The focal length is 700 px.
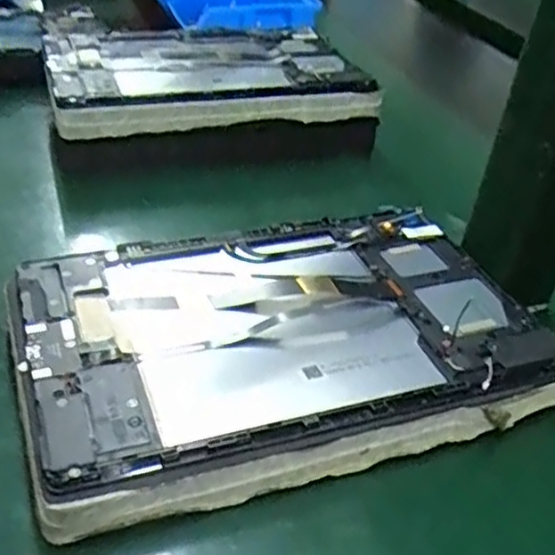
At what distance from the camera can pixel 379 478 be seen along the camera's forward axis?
298 millimetres

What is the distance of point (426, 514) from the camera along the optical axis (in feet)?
0.942

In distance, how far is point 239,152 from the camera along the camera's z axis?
0.537m

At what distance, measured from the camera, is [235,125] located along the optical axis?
1.719 feet

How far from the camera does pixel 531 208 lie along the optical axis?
0.364 m

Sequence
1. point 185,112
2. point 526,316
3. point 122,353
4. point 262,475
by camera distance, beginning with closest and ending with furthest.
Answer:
point 262,475 < point 122,353 < point 526,316 < point 185,112

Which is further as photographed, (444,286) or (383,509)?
(444,286)

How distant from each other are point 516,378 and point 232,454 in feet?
0.444

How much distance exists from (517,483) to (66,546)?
0.629 ft

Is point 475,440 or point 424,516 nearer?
point 424,516

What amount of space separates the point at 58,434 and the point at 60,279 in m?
0.108

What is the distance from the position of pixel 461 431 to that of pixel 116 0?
2.715ft

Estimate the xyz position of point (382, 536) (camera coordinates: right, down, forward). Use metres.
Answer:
(0.042, 0.103, 0.275)

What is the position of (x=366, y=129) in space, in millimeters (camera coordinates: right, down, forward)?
(71, -118, 564)

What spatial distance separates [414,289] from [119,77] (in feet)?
0.996

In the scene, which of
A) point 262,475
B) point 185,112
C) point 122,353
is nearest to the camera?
point 262,475

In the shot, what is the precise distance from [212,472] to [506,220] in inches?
8.25

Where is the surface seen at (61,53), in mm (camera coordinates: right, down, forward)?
(-175, -181, 565)

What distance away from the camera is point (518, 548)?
0.278 m

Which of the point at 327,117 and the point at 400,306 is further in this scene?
the point at 327,117

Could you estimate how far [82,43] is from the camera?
572 mm

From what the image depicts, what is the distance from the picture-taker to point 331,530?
0.274 meters

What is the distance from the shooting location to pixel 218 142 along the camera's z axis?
0.529m
